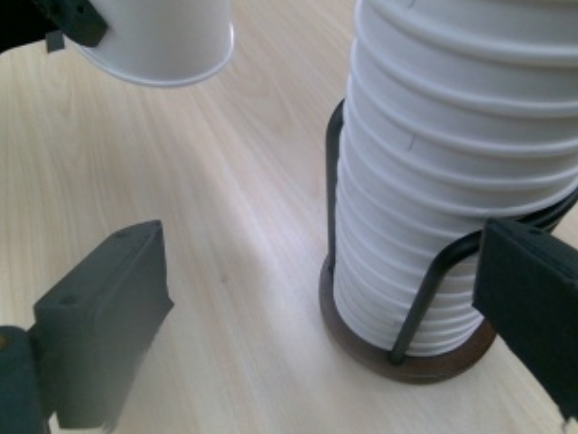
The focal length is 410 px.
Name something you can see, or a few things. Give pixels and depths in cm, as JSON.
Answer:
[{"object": "held cup", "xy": [156, 35], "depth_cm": 18.2}]

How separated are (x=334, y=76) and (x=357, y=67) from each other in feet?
0.945

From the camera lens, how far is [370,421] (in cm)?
21.7

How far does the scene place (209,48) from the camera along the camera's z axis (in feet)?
0.654

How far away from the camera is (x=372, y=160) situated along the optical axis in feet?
0.463

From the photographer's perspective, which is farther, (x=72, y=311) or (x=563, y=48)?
(x=563, y=48)

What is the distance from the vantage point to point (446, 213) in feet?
0.442

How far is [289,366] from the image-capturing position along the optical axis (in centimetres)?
23.7

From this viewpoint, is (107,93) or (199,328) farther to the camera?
(107,93)

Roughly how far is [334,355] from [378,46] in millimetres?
178

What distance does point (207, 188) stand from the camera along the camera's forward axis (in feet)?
1.067

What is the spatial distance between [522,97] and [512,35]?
0.016 metres

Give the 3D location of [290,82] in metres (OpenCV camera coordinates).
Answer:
(0.002, -0.132, 0.404)

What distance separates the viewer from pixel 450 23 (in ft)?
0.311

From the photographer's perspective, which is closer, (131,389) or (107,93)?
(131,389)

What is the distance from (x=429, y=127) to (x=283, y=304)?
0.172 metres

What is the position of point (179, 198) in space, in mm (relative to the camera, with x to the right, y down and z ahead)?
(-86, -15, 322)

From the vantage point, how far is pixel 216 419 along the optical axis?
22.1 cm
